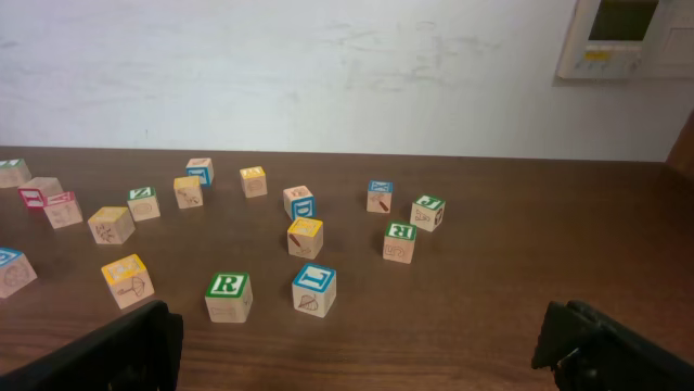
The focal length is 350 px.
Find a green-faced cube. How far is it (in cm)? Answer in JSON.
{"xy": [230, 293], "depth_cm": 29.4}
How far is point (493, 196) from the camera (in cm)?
52.3
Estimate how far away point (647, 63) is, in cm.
56.5
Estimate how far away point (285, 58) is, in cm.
56.5
